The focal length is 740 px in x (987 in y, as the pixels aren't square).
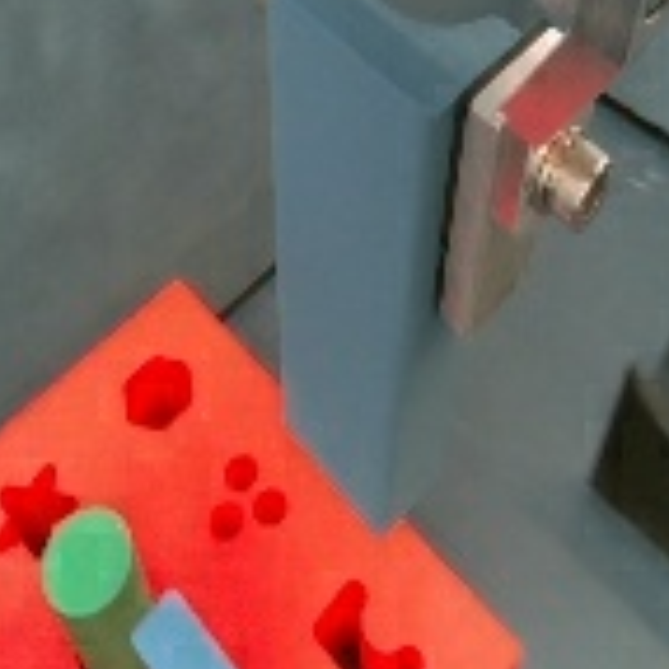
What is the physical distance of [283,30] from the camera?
0.126 meters

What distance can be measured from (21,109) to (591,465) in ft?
1.111

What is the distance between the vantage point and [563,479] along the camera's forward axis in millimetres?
394

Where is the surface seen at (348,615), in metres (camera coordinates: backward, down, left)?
(-0.323, 0.093, -0.006)

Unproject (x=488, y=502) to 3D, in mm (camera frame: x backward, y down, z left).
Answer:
(-387, 67, -82)

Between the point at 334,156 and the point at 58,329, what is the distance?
1.015ft

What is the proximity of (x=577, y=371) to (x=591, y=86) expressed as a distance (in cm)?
34.7

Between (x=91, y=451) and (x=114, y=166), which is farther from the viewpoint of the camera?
(x=114, y=166)

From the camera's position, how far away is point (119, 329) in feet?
1.264

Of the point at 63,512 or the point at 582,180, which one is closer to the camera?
the point at 582,180

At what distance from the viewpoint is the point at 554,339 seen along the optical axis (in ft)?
1.451

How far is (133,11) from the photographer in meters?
0.423

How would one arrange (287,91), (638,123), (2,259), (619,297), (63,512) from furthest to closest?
(638,123), (619,297), (2,259), (63,512), (287,91)

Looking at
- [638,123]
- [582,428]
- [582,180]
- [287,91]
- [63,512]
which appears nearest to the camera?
[582,180]

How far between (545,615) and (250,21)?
0.313 meters

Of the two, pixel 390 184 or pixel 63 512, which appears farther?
pixel 63 512

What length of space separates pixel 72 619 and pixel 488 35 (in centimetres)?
21.2

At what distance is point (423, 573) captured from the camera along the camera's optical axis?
0.314m

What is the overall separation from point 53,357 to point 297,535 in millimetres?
164

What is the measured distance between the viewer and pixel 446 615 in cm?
30.4

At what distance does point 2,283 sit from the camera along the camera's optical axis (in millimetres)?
384

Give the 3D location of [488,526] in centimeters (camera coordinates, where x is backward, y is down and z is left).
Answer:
(-38.1, 7.5, -8.1)

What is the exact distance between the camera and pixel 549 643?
34.9 centimetres
